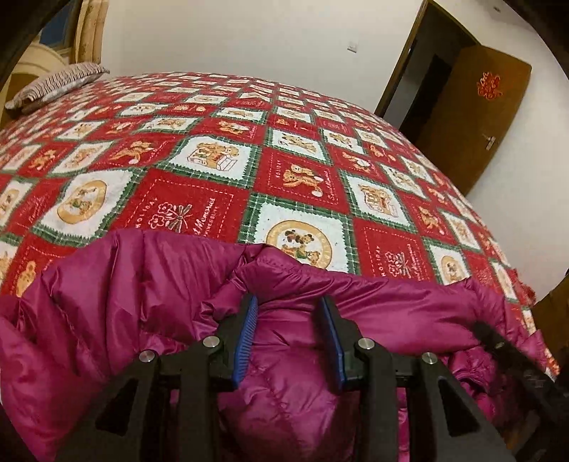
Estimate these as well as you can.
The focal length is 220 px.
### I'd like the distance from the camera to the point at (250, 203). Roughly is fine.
169 mm.

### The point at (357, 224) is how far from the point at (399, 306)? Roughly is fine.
94 mm.

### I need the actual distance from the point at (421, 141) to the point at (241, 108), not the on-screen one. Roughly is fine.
2528 mm.

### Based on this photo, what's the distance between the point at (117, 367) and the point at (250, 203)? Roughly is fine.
145 mm.

